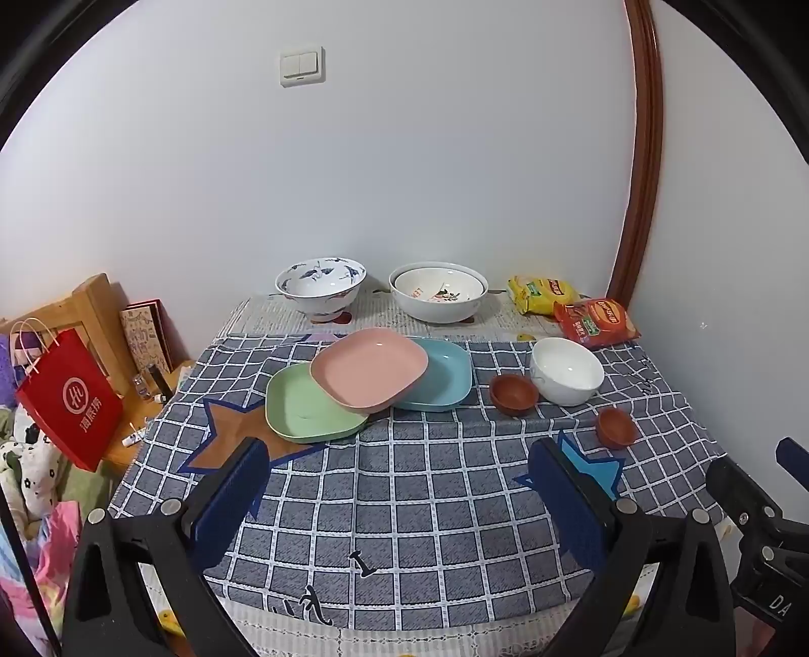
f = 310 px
What is the distance between the camera and the green plate @ [302, 414]? Give it in inches. Round it. Answer in JSON. Answer: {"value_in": 16}
the pink square plate @ [372, 366] how wide
Give it in inches. Round it. Answer in JSON. Answer: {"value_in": 5}
Find the distance between the plain white bowl @ [566, 373] and the camera. Give it in inches. Round it. Answer in JSON. Answer: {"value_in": 18}
